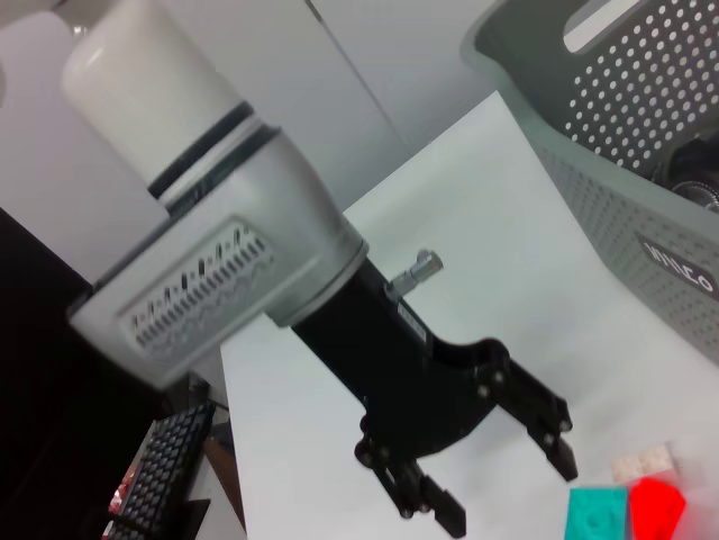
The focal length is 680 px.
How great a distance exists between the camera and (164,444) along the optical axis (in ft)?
3.315

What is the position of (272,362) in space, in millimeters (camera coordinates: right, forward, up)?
(-92, 663, -86)

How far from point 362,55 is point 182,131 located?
22.44 inches

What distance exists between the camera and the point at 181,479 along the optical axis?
0.941 metres

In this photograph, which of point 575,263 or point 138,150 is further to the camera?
point 575,263

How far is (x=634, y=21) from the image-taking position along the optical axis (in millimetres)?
457

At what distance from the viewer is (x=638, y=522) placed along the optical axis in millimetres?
340

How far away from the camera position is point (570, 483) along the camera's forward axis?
0.388 meters

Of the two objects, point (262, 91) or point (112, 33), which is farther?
point (262, 91)

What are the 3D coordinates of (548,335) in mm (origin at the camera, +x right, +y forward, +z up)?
(126, 472, -42)

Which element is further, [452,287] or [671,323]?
[452,287]

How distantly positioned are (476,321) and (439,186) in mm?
215

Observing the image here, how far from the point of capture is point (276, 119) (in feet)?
2.619

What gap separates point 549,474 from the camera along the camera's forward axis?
39.9 centimetres

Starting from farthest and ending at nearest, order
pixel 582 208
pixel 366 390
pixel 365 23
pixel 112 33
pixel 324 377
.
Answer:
pixel 365 23
pixel 324 377
pixel 582 208
pixel 366 390
pixel 112 33

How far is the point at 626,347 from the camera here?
429 mm

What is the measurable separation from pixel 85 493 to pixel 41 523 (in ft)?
0.222

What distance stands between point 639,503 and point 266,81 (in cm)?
59.8

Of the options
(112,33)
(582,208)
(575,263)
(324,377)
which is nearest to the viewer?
(112,33)

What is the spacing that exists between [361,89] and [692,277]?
0.559 metres

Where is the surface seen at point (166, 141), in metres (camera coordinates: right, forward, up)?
(-0.074, 0.255, 0.050)

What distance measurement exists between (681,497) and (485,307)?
0.219m

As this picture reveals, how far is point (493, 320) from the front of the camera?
51.5cm
